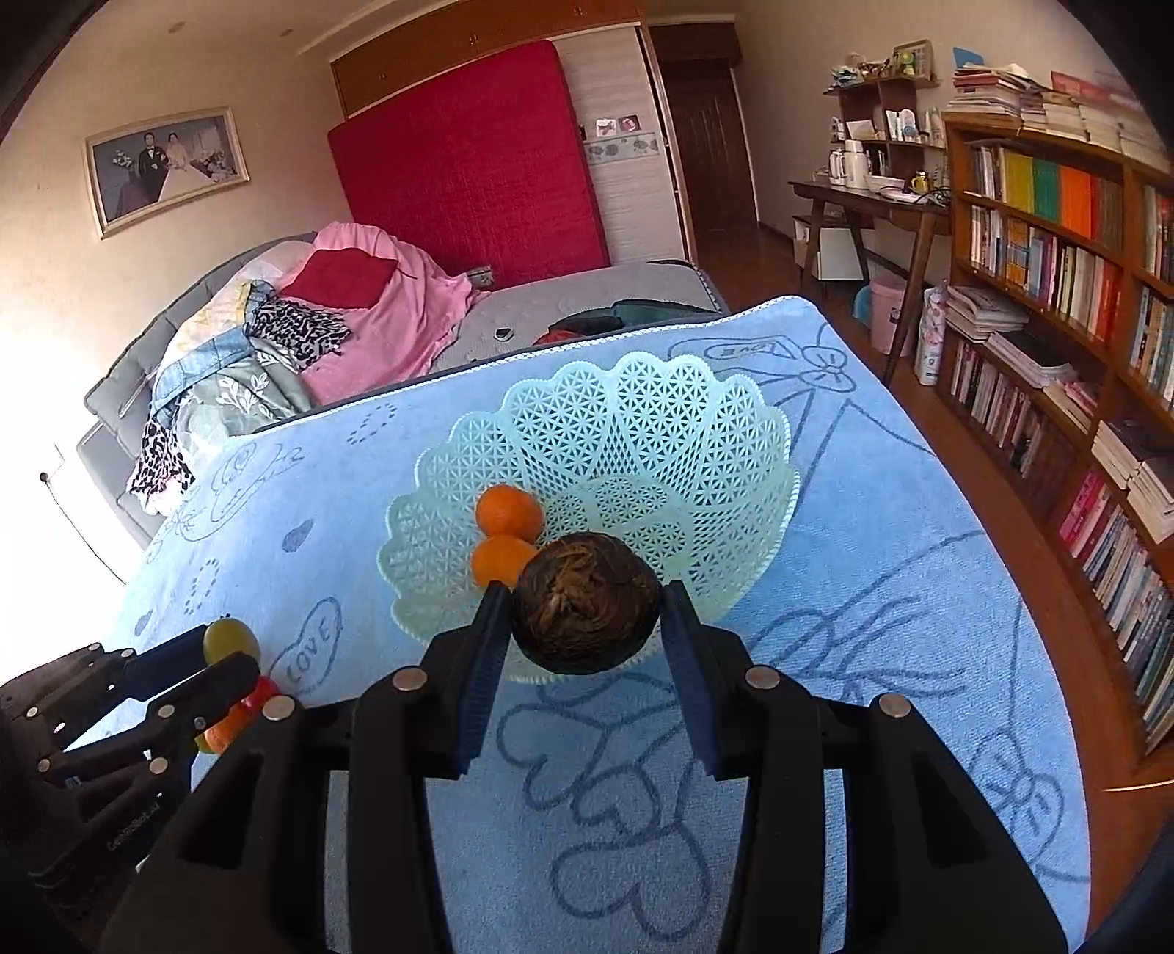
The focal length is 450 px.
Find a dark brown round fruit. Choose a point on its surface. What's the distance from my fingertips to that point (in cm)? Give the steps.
Where the fingertips would meet: at (585, 606), depth ≈ 12.9 cm
Dark brown round fruit: at (585, 597), depth ≈ 10.9 cm
Ahead = object depth - fingertip depth = 10.9 - 12.9 = -2.0 cm
Right of the fingertips ≈ 0.0 cm
Down from the fingertips ≈ -0.8 cm
Total distance = sqrt(ahead^2 + right^2 + down^2) = sqrt((-2.0)^2 + 0.0^2 + (-0.8)^2) = 2.2 cm
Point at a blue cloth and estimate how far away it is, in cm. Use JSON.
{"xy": [585, 833], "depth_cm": 14.0}
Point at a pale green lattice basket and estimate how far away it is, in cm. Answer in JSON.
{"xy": [650, 452], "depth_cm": 28.7}
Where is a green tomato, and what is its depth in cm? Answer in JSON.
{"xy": [226, 637], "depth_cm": 13.6}
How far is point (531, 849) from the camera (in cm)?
13.9
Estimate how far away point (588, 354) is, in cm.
45.8
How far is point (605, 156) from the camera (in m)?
2.608
